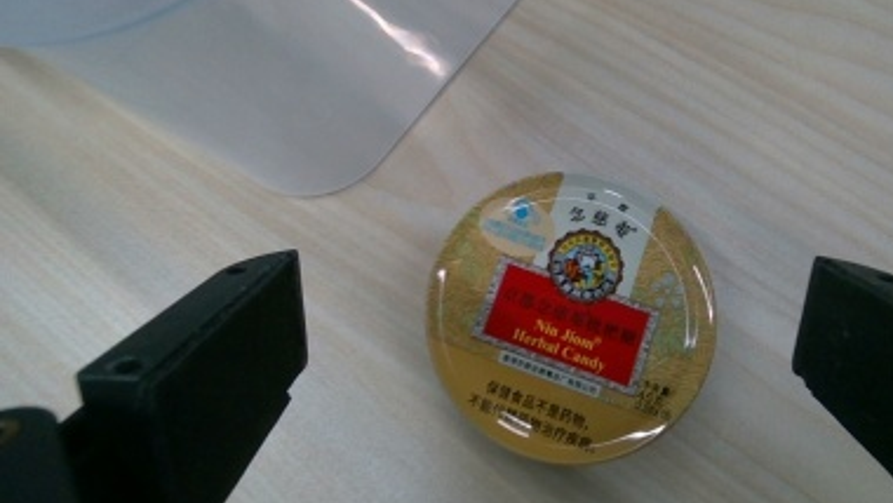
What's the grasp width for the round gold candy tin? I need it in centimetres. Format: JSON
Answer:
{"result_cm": 6.9}
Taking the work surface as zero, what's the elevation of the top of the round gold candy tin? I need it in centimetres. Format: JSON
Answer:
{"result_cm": 2.3}
